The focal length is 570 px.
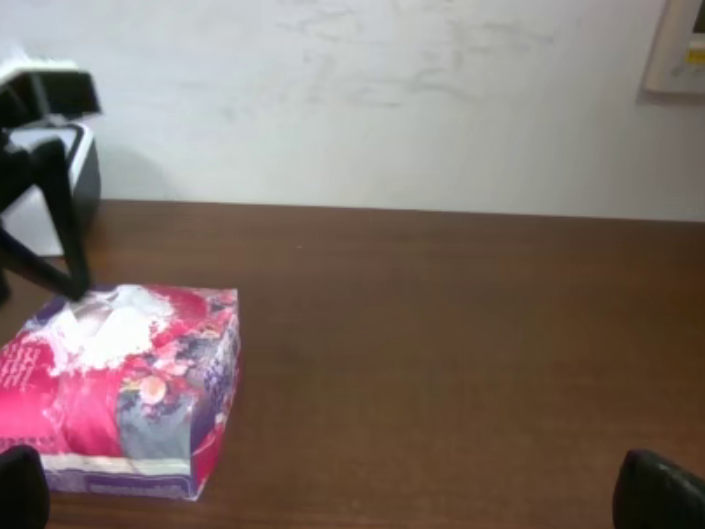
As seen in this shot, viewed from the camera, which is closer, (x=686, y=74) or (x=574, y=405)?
(x=574, y=405)

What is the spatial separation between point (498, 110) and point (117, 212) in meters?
0.409

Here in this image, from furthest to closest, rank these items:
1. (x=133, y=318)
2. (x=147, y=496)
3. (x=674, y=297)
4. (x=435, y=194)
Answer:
(x=435, y=194)
(x=674, y=297)
(x=133, y=318)
(x=147, y=496)

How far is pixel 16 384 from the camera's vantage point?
0.268 m

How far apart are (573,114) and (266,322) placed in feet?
1.268

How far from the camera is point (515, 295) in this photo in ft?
1.607

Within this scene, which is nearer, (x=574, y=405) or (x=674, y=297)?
(x=574, y=405)

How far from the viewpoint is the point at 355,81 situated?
568 millimetres

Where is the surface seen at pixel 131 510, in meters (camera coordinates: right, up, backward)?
(-0.111, -0.124, -0.277)

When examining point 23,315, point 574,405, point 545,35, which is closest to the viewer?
point 574,405

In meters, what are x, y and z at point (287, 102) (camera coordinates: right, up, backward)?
(-0.067, 0.165, -0.576)

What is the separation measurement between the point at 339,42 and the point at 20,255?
1.294ft

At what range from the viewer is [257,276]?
0.488 m

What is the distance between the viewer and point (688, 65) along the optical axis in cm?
56.2

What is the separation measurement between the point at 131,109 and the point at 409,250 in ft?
1.045

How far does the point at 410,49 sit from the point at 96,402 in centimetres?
43.9

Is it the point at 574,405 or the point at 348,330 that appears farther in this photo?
the point at 348,330

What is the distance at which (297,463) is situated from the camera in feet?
1.025

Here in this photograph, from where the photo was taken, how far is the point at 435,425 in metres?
0.347

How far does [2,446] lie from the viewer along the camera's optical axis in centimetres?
25.8

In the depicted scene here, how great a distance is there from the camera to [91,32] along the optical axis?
537 mm

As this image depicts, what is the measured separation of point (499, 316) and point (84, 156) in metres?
0.397

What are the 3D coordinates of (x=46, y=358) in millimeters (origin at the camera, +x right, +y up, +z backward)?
(-157, -48, -281)
